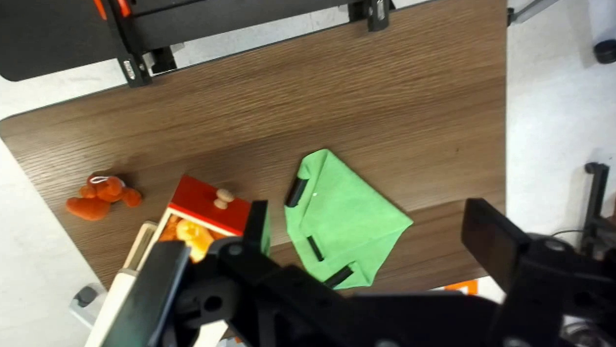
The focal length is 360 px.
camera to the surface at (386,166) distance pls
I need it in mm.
about 491 millimetres
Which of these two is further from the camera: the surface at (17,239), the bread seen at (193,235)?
the surface at (17,239)
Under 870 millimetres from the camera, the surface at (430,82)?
yes
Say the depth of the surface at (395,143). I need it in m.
about 0.477 metres
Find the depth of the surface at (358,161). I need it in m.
about 0.485 metres
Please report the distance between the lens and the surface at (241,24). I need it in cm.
about 38.9 centimetres
